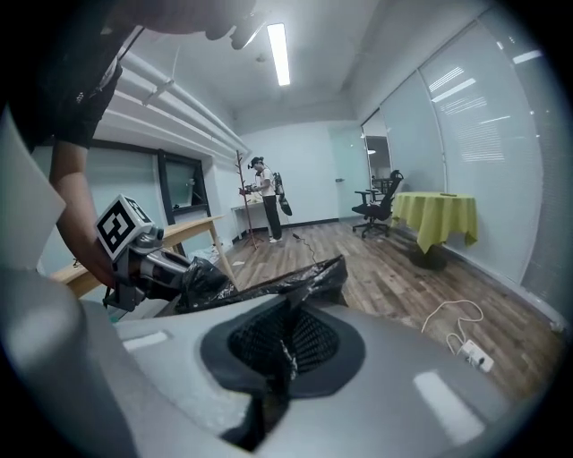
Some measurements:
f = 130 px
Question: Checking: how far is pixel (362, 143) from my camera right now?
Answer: That's 2880 mm.

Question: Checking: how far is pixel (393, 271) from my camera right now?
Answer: That's 1126 mm.

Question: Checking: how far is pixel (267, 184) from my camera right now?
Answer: That's 2333 mm.

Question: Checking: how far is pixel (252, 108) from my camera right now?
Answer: That's 2857 mm.

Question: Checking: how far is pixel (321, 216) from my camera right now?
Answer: That's 3452 mm.

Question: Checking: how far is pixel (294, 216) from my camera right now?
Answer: That's 3504 mm.

